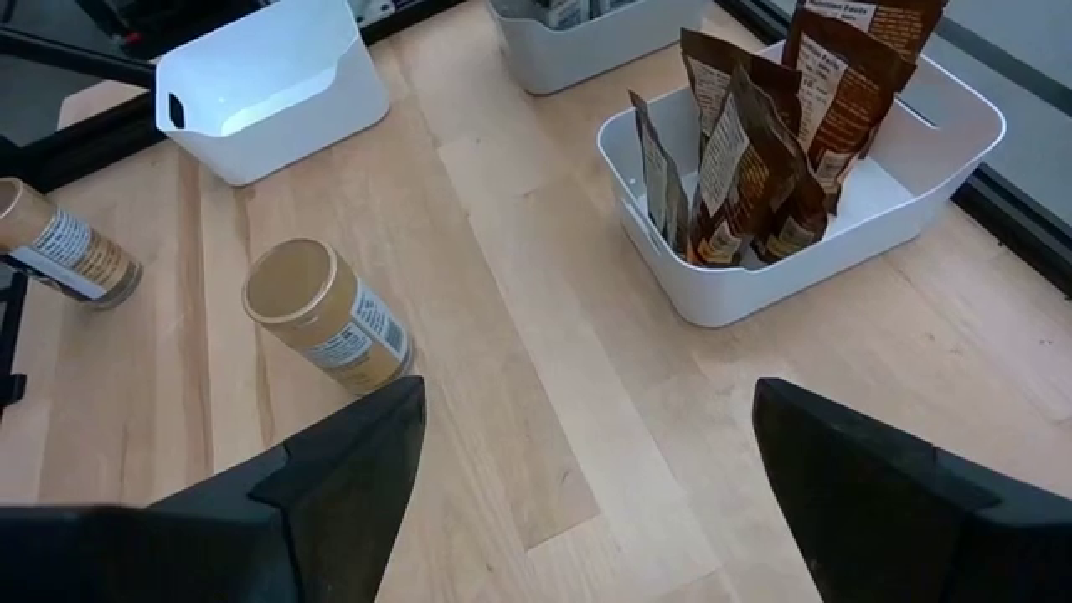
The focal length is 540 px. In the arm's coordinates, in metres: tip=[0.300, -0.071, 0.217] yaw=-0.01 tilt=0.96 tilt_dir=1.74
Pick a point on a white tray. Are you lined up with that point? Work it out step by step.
White tray: pixel (922, 161)
Going straight down, the gripper lands at: (664, 557)
Gap right in the picture ≈ 0.191 m
Gap up in the picture ≈ 0.219 m
Picture right, in the arm's axes = (cos(yaw), sin(yaw)) = (cos(-0.01), sin(-0.01)) = (1.000, -0.010)
Picture up, in the arm's axes = (-sin(yaw), cos(yaw)) = (0.010, 1.000)
Move = gap right × picture right + gap up × picture up = 0.191 × (1.000, -0.010) + 0.219 × (0.010, 1.000) = (0.193, 0.217) m
New position = tip + move = (0.300, -0.071) + (0.193, 0.217) = (0.493, 0.146) m
Length of the move = √(0.193² + 0.217²) = 0.290 m
Lined up (within 0.02 m)? 0.290 ≥ 0.02, so no
